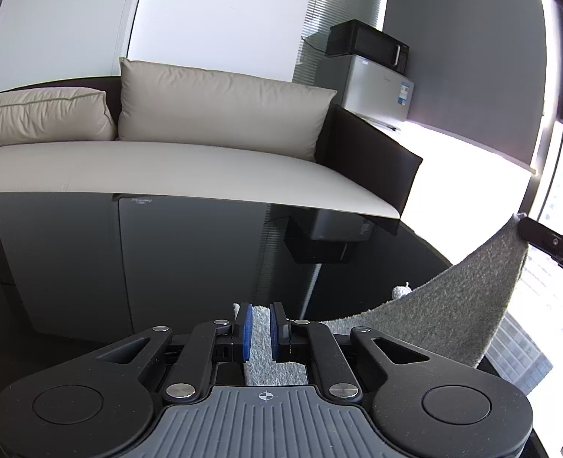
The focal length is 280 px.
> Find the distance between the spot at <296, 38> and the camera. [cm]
117.2 centimetres
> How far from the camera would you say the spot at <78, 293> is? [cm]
22.2 centimetres
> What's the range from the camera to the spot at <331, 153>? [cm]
131.1 centimetres
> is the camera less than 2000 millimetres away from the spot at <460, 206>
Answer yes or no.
yes
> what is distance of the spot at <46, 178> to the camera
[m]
0.550 metres
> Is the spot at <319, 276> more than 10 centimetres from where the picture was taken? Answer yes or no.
yes
